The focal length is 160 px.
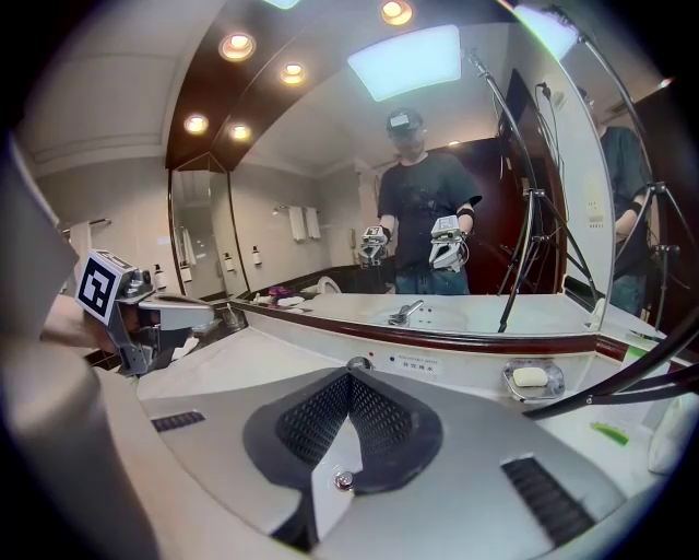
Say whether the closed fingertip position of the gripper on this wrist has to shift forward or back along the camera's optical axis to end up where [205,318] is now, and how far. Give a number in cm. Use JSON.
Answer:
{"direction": "forward", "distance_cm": 6.9}

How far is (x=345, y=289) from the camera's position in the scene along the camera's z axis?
220.3cm

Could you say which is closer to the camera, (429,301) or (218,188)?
(429,301)

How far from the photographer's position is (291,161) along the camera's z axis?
1.555 meters

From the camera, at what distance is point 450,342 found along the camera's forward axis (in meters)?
0.266

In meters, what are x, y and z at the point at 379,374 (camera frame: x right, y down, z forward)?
(0.018, 0.058, 0.097)

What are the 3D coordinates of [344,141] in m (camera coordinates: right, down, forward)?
(-0.072, -1.524, 1.448)

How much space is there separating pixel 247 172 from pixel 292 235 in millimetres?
785

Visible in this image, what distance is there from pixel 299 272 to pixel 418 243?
137.9 centimetres

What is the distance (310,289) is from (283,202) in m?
0.986

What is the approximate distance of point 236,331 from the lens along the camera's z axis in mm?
758

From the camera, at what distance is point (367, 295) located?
103.8 centimetres

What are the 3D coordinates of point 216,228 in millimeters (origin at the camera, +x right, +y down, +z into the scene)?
(-1138, -470, 1129)

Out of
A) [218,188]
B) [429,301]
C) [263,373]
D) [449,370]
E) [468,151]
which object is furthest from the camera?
[218,188]

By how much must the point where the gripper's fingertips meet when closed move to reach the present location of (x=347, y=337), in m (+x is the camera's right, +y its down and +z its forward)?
(-0.002, 0.082, 0.295)

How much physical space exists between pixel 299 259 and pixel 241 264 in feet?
2.093

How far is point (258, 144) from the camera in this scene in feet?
3.842

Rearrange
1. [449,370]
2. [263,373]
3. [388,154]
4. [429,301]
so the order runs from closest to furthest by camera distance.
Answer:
[449,370]
[263,373]
[429,301]
[388,154]

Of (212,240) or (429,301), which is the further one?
(212,240)

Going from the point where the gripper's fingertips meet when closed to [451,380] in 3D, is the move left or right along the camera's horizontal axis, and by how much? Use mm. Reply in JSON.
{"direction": "right", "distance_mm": 211}

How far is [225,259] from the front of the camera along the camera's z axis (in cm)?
120.8

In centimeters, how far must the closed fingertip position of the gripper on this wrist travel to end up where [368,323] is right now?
27.5

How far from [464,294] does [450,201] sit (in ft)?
1.531

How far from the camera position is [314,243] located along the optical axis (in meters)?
1.940

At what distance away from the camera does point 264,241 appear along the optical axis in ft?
4.745

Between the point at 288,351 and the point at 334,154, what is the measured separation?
2.071 m

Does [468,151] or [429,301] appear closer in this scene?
[429,301]
